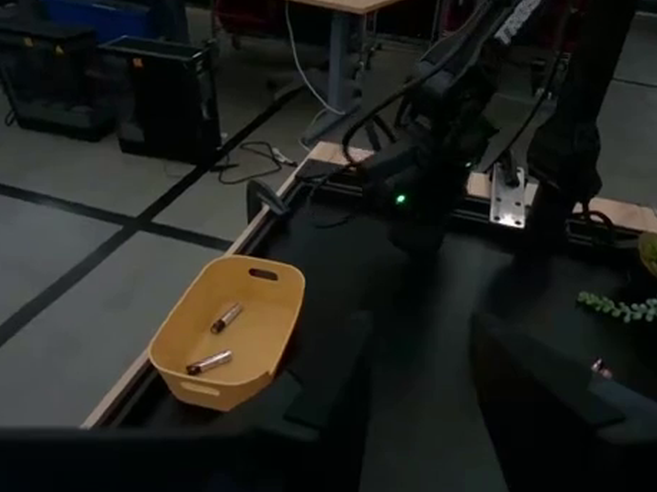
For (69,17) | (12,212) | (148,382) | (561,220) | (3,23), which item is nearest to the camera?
(148,382)

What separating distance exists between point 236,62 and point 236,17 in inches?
13.86

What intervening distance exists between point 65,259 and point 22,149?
3.389 feet

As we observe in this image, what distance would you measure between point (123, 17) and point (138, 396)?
110.94 inches

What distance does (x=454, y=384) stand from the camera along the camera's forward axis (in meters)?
0.451

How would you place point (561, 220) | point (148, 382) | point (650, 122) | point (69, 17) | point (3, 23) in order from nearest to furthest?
point (148, 382) < point (561, 220) < point (3, 23) < point (69, 17) < point (650, 122)

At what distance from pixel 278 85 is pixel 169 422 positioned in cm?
328.6

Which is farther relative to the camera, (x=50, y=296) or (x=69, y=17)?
(x=69, y=17)

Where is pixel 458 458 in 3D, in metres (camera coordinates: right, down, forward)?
(0.114, 0.186, 0.391)

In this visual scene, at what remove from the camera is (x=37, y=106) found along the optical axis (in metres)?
2.636

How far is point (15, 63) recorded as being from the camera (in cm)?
251.8

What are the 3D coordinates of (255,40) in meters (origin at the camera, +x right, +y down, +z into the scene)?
(-0.638, -1.833, 4.238)

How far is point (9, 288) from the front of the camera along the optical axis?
1.719m

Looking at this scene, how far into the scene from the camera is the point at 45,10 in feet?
9.161

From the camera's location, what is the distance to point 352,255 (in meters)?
0.606

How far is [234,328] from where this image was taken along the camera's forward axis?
49.8 centimetres

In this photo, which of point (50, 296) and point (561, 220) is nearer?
point (561, 220)

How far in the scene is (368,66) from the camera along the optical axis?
3871mm

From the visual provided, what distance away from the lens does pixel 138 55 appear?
88.22 inches

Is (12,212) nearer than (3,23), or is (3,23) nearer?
(12,212)

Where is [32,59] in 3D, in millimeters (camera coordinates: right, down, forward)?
(-1459, -926, 2460)

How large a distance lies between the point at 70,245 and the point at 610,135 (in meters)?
3.203

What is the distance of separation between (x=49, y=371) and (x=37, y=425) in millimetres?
186
